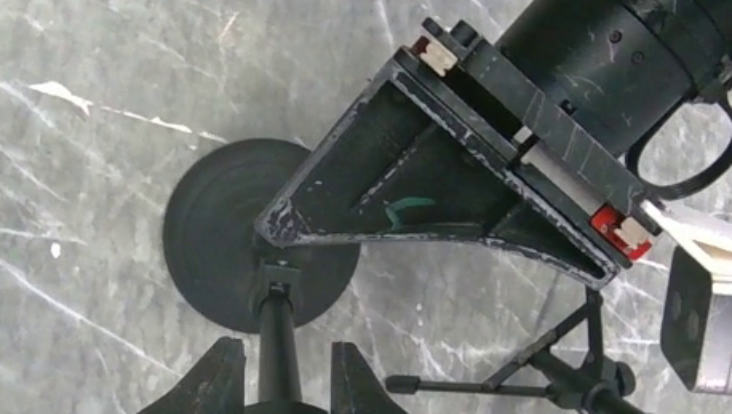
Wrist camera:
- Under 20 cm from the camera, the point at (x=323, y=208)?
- No
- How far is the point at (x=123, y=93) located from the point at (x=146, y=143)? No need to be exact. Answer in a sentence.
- That's roughly 3 cm.
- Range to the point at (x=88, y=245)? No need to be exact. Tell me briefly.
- Approximately 38 cm.
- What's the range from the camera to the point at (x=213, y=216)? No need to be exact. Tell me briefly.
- Roughly 40 cm.
